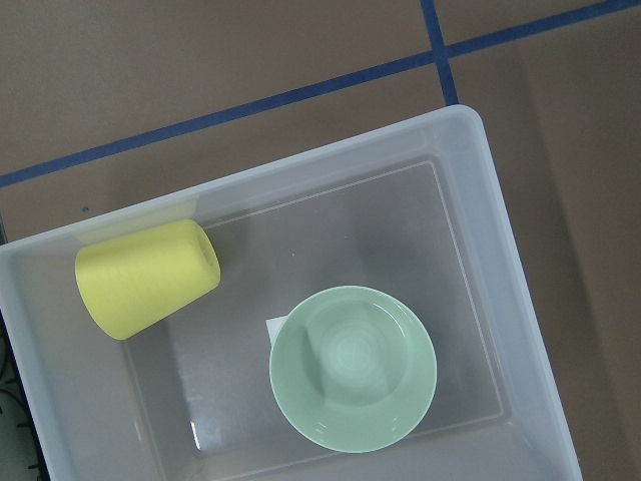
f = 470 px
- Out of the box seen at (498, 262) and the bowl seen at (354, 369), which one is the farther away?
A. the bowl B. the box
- A
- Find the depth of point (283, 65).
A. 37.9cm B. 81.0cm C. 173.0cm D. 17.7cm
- A
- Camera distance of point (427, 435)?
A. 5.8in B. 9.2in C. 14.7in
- C
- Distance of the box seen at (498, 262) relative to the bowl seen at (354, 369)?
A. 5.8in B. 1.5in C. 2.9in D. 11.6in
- A
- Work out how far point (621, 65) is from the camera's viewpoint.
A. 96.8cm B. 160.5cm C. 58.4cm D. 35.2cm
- D
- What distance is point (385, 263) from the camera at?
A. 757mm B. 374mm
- B
